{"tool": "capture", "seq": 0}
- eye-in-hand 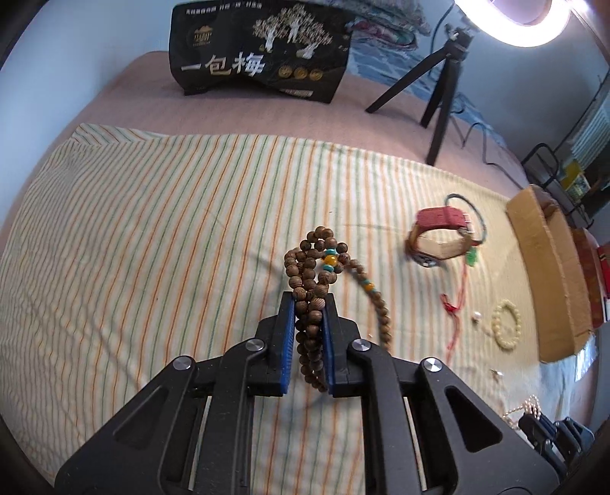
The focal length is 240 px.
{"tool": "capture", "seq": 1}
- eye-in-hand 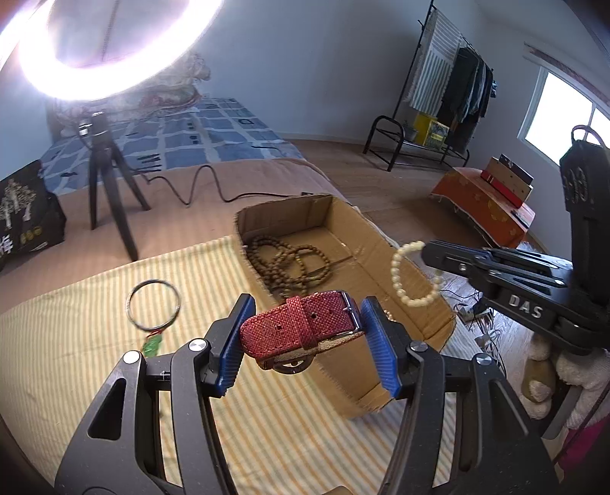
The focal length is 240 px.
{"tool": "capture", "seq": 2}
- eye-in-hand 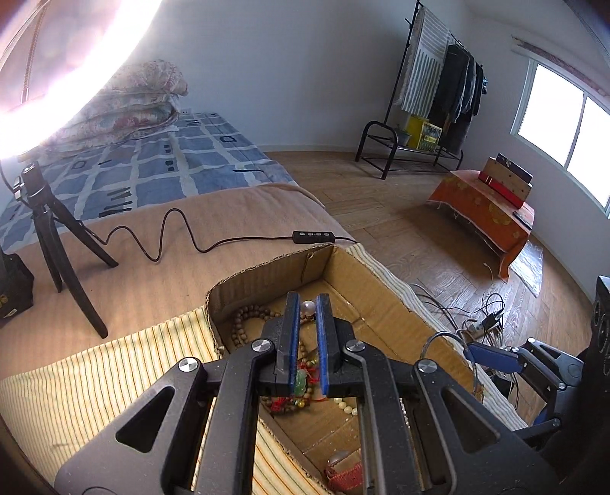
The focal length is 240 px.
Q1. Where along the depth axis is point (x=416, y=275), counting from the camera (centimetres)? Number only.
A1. 87.4

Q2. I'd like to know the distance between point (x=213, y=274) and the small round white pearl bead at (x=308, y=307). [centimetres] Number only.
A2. 13.4

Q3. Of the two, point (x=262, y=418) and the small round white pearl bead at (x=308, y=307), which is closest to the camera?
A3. point (x=262, y=418)

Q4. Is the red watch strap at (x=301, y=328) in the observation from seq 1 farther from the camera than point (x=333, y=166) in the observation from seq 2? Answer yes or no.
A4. No

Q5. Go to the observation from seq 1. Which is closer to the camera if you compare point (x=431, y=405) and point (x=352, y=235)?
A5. point (x=431, y=405)

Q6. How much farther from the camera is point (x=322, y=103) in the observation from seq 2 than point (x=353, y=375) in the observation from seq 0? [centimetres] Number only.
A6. 150.3

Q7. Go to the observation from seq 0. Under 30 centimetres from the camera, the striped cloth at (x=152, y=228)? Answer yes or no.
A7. Yes

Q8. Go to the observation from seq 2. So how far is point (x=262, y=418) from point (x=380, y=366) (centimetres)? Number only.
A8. 11.6

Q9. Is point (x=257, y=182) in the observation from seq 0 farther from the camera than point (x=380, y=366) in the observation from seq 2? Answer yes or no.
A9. Yes

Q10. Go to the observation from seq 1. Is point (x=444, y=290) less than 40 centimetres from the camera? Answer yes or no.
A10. No

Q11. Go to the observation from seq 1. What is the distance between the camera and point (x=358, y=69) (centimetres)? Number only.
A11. 149.1

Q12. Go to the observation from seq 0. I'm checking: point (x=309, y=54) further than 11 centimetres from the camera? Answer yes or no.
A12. Yes

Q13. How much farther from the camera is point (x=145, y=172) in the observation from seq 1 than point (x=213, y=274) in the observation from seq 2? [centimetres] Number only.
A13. 14.2

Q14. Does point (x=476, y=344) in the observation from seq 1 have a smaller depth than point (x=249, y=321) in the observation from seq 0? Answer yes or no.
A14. No

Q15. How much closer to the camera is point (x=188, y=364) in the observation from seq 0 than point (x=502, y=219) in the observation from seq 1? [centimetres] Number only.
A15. 98.9

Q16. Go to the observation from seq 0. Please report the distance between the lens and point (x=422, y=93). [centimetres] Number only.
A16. 47.9

